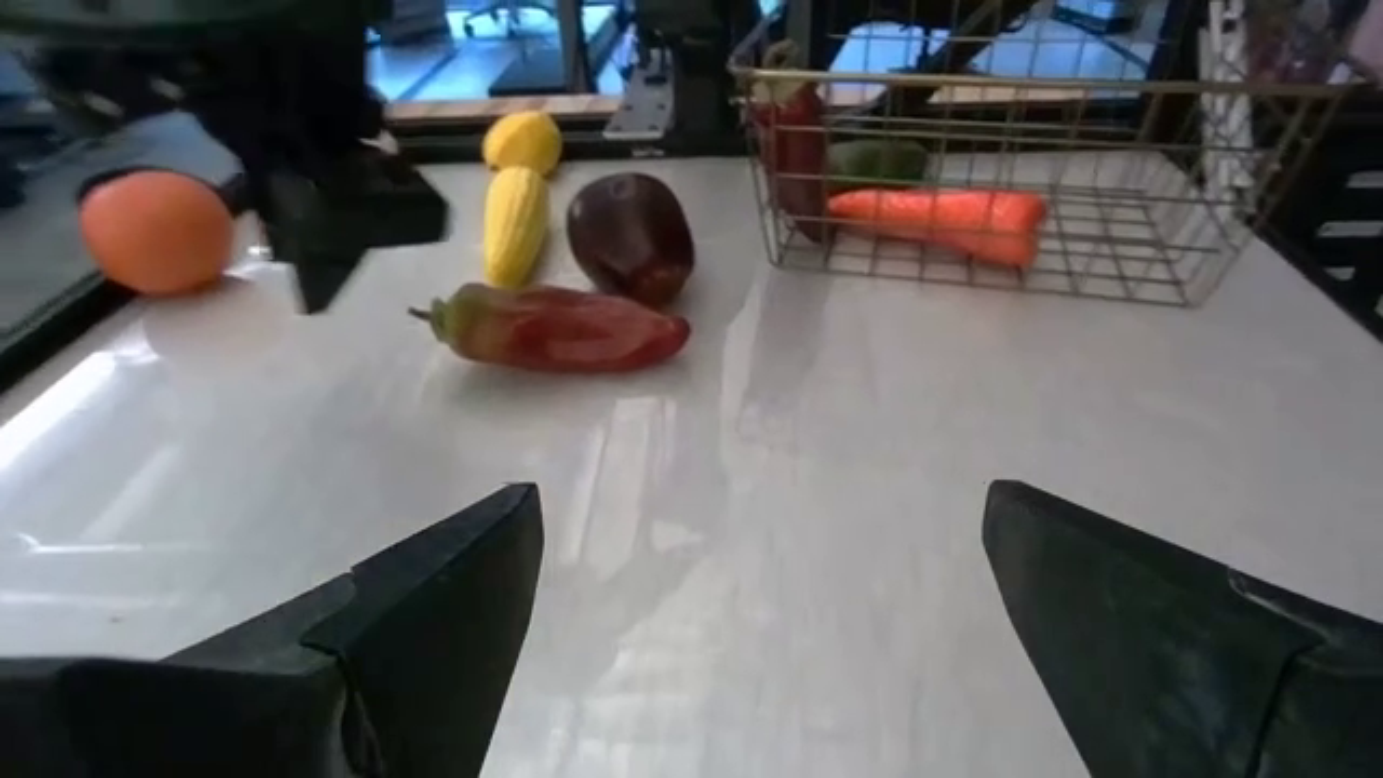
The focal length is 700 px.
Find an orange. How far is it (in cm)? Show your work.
Pixel: (156, 217)
Edge pixels: (156, 171), (156, 294)
Size in pixels = 294 - 171 = 123 px
True size ≈ 7.4 cm
Distance = focal length * true size / size in pixels = 700 * 7.4 / 123 = 42.1 cm
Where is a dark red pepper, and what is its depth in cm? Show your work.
Pixel: (541, 327)
Edge pixels: (415, 316), (686, 343)
Size in pixels = sqrt((686 - 415)^2 + (343 - 316)^2) = 272 px
True size ≈ 13.9 cm
Distance = focal length * true size / size in pixels = 700 * 13.9 / 272 = 35.8 cm
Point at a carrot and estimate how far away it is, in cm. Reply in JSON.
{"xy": [982, 223], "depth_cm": 39.3}
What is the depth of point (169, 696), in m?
0.043
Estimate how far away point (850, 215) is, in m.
0.428
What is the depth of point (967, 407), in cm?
32.7
